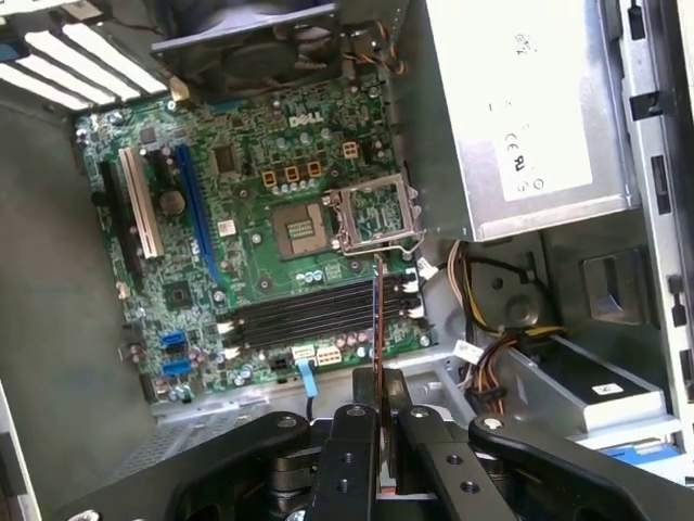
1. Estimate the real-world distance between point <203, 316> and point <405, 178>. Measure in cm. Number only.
20.0
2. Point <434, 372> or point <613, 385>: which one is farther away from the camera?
point <434, 372>
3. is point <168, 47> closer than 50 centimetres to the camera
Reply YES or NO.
YES
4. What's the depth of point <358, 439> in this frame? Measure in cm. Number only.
9.9
